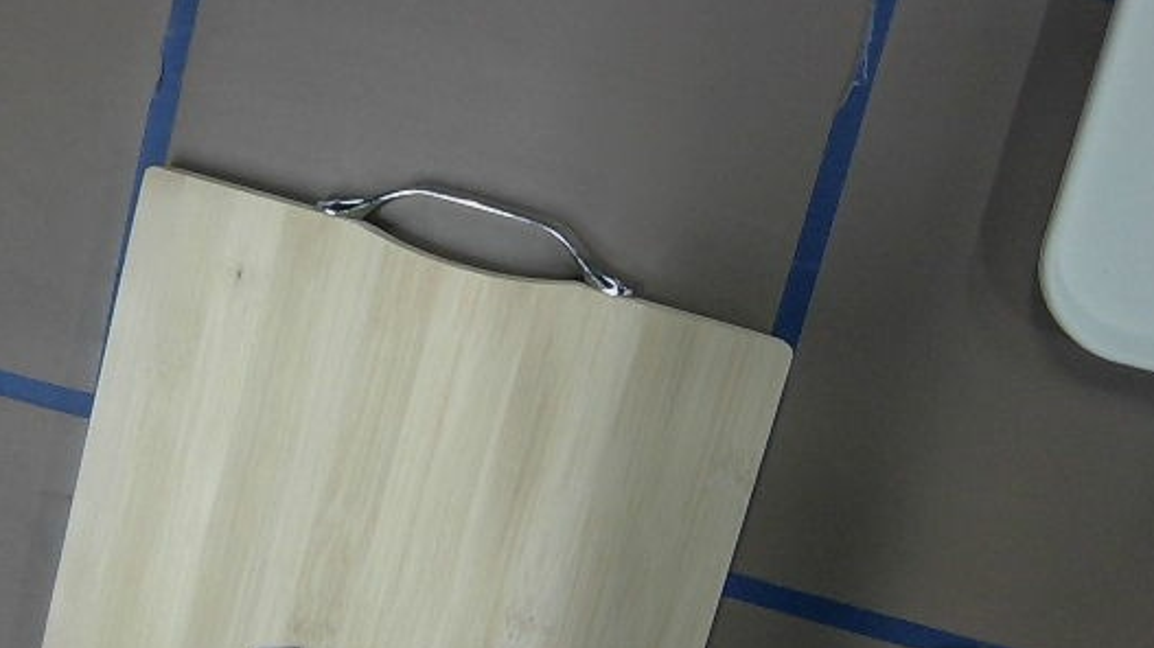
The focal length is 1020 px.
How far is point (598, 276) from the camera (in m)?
0.362
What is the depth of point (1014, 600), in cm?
36.8
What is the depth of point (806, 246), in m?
0.362
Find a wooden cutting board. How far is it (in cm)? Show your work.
Pixel: (445, 478)
Opposite edges: (75, 498), (703, 639)
Size in pixels = √((703 - 75)² + (639 - 498)²) = 644 px
Physical size ≈ 24.0 cm
Depth = focal length · physical size / size in pixels = 1020 · 24.0 / 644 = 38.0 cm
